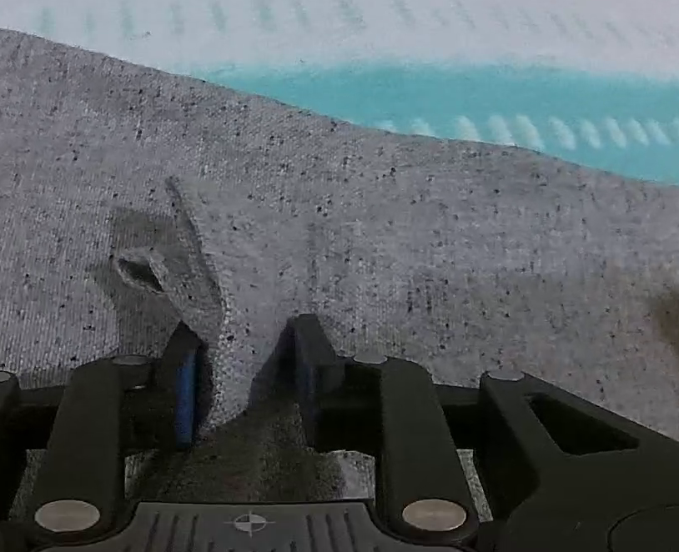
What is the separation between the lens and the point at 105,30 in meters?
0.186

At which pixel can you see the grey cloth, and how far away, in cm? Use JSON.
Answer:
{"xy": [202, 276], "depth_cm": 13.5}

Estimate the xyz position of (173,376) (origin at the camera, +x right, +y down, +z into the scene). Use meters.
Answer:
(-0.028, 0.018, 0.102)

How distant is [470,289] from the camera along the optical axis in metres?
0.159

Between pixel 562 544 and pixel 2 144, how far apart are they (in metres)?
0.147

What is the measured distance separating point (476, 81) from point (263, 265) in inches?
4.83

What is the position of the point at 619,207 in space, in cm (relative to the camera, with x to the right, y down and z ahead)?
(9.0, -1.9, 18.4)

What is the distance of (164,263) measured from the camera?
0.444 ft

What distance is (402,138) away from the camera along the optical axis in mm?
173

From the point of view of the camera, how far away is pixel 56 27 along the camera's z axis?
0.181 meters

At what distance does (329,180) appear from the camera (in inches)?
6.27

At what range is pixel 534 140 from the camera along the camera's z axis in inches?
8.14

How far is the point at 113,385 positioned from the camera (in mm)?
90

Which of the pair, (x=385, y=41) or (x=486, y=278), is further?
(x=385, y=41)

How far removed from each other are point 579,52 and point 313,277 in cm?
18.3

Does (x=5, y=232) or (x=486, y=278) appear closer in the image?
(x=5, y=232)

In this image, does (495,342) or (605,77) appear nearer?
(495,342)

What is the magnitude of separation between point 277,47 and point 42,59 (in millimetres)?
81
